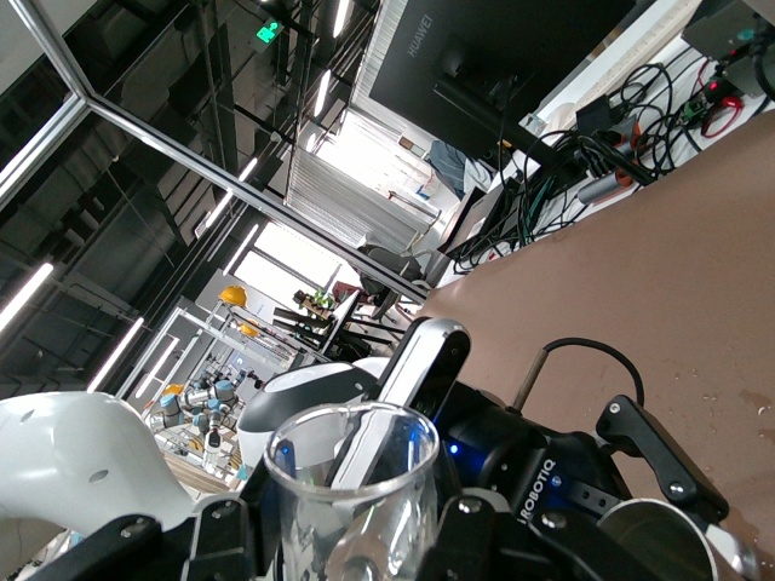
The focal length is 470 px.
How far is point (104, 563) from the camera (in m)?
0.094
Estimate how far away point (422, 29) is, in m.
0.874
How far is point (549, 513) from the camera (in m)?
0.109
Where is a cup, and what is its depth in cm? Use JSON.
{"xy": [351, 466], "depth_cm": 16.4}
